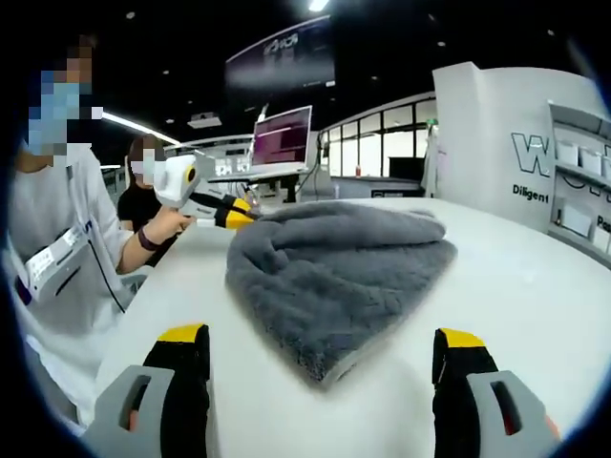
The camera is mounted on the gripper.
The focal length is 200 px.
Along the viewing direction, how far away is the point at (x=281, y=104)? Estimated at 66 cm.
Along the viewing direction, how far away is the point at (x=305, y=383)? Estimated at 11 cm.
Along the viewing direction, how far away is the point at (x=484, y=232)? Estimated at 43 cm.
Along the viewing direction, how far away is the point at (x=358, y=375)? Estimated at 12 cm.
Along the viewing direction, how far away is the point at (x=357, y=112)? Estimated at 434 cm.
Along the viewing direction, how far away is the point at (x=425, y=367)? Estimated at 11 cm.
